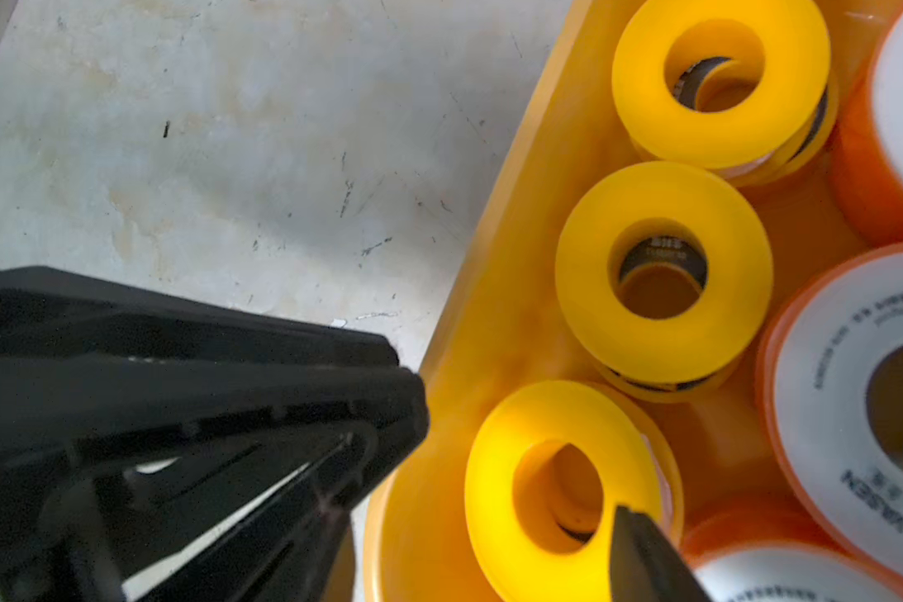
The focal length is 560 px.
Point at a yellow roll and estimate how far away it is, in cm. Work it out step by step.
Pixel: (547, 572)
Edge pixels: (492, 586), (640, 409)
Span in pixels = √((640 - 492)² + (586 - 409)²) = 231 px
Actual span ≈ 5.7 cm
Depth = focal length · actual span / span in pixels = 560 · 5.7 / 231 = 13.8 cm
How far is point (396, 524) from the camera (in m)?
0.142
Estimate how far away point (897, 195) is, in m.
0.138
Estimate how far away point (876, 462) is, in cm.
12.3
